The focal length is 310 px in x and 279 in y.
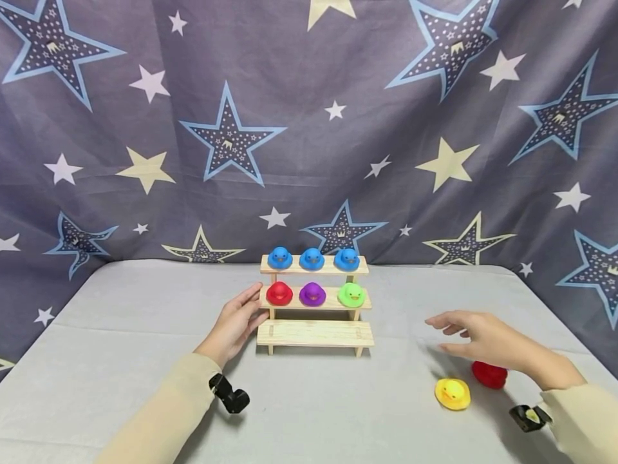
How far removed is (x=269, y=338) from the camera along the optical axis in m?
0.53

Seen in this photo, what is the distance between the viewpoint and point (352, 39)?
47.9 centimetres

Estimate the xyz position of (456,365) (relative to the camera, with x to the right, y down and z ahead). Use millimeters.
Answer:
(248, 252, 552)

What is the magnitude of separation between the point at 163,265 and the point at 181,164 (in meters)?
0.30

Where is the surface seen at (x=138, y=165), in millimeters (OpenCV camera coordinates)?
(-346, -150, 604)

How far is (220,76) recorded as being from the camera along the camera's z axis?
0.49 metres

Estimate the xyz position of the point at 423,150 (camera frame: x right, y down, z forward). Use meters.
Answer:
(0.222, -0.177, 0.631)

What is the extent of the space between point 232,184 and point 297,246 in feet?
0.76

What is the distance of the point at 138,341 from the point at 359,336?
40.4 cm

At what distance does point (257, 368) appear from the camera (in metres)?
0.52

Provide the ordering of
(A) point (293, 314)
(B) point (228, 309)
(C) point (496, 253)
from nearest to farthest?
(B) point (228, 309) → (A) point (293, 314) → (C) point (496, 253)

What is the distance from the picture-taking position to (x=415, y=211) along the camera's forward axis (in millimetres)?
696

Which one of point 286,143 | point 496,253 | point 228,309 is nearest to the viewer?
point 228,309

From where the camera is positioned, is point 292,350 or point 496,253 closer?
point 292,350

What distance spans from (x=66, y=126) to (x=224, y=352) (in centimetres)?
52.2

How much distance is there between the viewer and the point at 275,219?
25.38 inches

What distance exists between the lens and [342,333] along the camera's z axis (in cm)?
54.7

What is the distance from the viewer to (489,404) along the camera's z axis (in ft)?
1.62

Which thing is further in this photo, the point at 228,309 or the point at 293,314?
the point at 293,314

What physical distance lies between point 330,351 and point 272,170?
0.38 meters

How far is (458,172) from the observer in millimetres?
614

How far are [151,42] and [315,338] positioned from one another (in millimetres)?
608

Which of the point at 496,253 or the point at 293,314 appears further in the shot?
the point at 496,253
